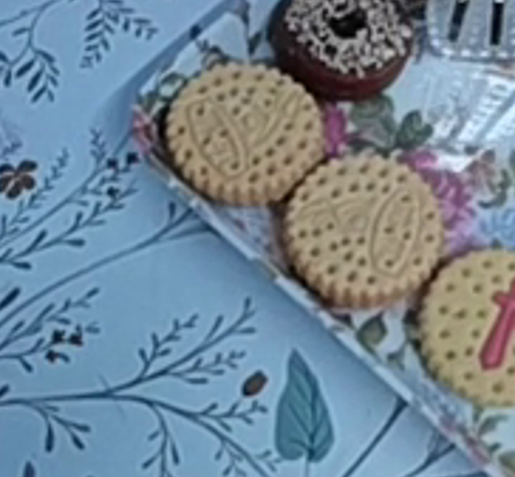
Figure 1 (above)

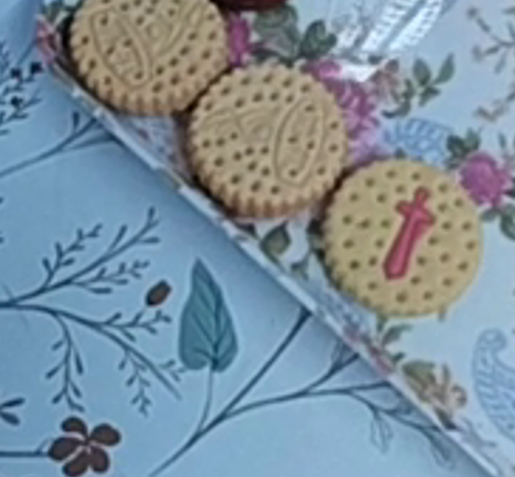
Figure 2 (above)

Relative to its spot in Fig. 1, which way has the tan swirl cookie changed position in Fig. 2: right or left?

left

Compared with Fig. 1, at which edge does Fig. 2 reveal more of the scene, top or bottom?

bottom

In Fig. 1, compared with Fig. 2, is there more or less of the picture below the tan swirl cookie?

less

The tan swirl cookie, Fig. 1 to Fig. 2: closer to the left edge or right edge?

left edge

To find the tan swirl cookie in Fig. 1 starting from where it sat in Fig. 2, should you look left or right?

right

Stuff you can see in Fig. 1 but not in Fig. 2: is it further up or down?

up

